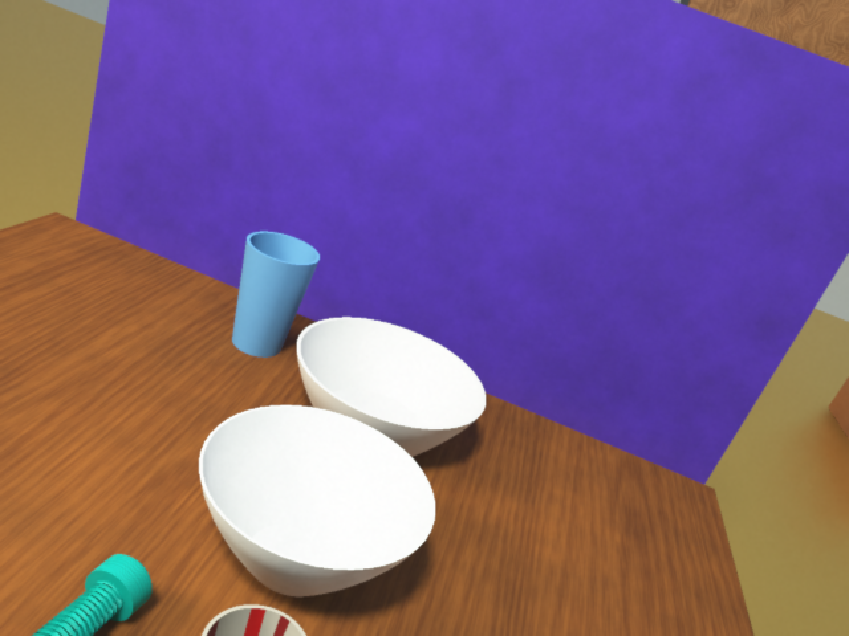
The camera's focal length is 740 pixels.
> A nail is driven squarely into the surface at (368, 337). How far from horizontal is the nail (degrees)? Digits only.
26
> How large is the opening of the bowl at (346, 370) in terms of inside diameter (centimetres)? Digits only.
16
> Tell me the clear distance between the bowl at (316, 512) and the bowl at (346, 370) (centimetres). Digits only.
3
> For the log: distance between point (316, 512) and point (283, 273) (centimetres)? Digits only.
22
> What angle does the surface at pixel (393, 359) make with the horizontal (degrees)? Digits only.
59
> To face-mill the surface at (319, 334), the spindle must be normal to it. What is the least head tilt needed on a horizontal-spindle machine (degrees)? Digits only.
23
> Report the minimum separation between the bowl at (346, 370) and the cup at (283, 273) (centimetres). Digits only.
3
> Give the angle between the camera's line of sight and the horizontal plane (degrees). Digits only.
23
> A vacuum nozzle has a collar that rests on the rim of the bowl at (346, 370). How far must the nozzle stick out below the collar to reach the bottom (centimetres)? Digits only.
5
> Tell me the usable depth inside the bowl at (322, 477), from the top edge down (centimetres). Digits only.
7
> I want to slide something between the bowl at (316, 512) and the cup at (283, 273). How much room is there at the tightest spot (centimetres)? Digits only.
17
